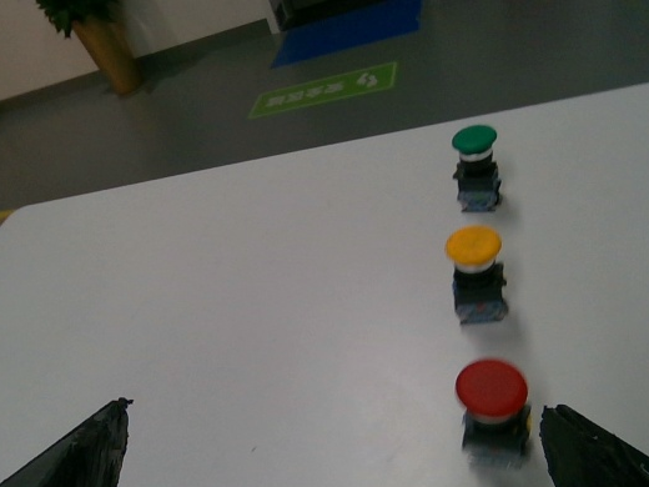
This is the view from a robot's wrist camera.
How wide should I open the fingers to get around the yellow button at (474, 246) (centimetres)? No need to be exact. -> About 4 centimetres across.
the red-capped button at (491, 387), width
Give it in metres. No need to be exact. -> Just about 0.04 metres.
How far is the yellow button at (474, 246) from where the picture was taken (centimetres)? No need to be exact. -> The yellow button at (474, 246) sits about 36 centimetres away.
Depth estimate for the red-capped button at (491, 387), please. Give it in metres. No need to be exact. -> Roughly 0.28 metres from the viewpoint.
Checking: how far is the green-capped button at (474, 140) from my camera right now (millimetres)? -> That's 441 millimetres.
